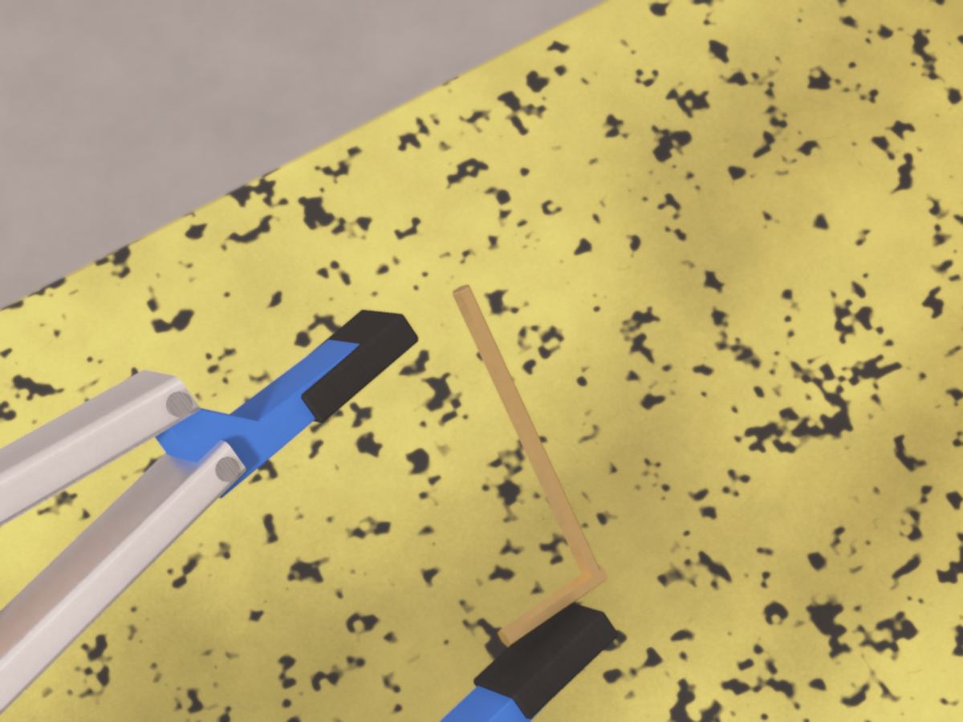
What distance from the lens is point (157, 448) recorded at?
75.1 cm

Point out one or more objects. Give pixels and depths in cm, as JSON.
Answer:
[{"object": "hex key", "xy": [542, 473], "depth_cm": 48.1}]

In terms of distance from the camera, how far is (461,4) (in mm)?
1811

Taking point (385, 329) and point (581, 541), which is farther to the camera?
point (581, 541)

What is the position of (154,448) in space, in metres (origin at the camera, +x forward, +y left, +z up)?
(0.751, 0.101, -0.027)

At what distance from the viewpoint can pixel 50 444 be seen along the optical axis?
16.77 inches

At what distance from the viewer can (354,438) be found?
75.3cm

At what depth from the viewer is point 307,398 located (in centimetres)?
44.7

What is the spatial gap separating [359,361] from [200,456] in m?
0.04

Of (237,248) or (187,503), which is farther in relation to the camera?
(237,248)

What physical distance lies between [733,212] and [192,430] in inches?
14.96

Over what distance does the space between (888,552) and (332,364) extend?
1.077 ft

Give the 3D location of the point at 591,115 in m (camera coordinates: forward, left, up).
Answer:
(0.805, -0.036, 0.081)

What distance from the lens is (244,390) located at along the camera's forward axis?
29.91 inches

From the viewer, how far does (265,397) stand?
455 millimetres

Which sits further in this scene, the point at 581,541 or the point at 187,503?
the point at 581,541

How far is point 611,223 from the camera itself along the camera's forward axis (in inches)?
30.98

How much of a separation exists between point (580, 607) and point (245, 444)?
0.08 metres
